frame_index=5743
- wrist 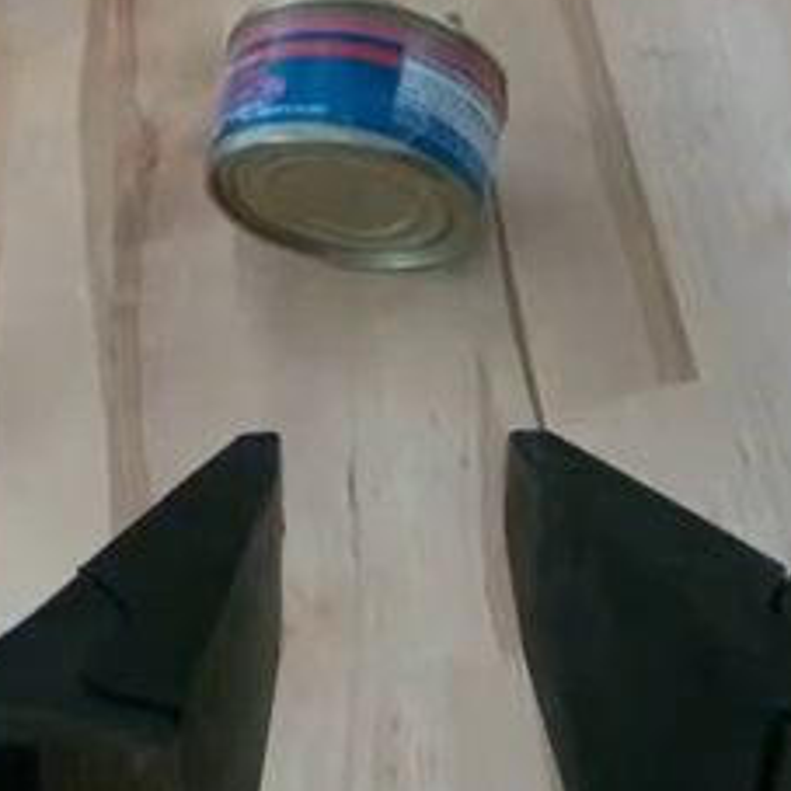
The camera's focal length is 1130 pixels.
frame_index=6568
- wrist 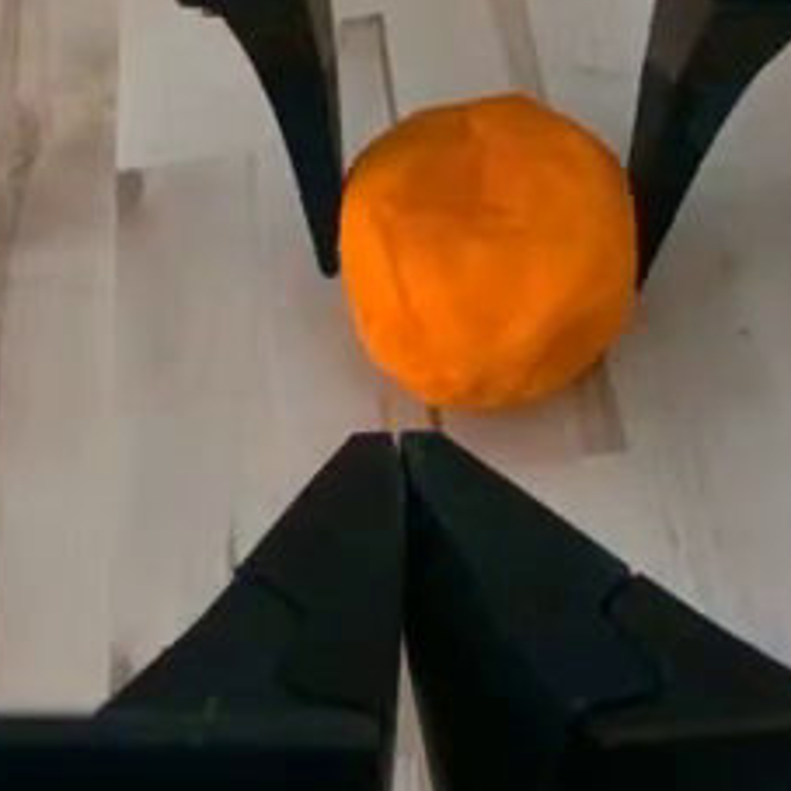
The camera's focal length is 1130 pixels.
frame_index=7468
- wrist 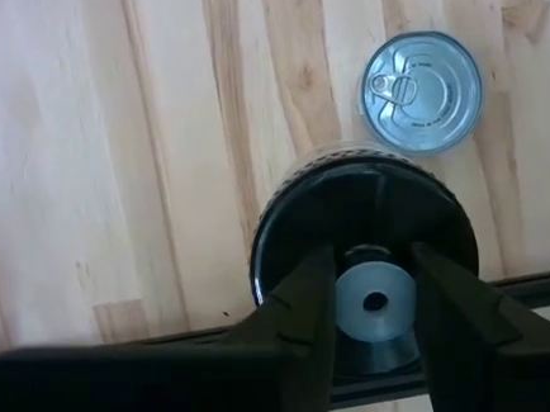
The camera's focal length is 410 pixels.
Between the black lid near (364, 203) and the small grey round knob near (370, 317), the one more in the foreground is the small grey round knob.
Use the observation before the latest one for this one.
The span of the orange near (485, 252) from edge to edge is 0.066m.
